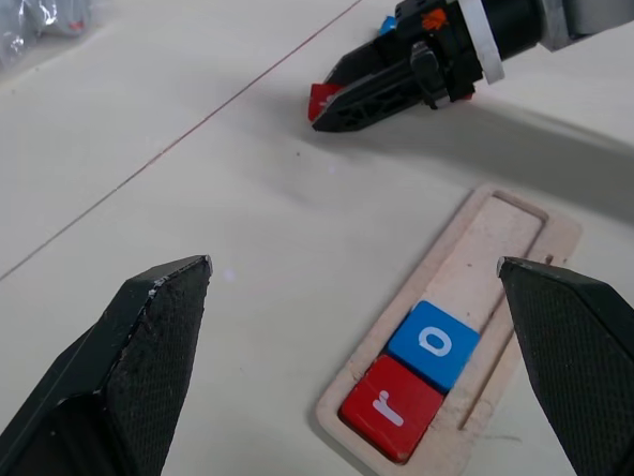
- distant one of the surface at [275, 108], the surface at [495, 232]: The surface at [275, 108].
- less depth (the surface at [130, 211] vs the surface at [370, 443]): The surface at [370, 443].
- sensor-to-surface at [4, 285] distance: 203 mm.
- nearest to cam (the surface at [111, 43]|the surface at [135, 161]): The surface at [135, 161].
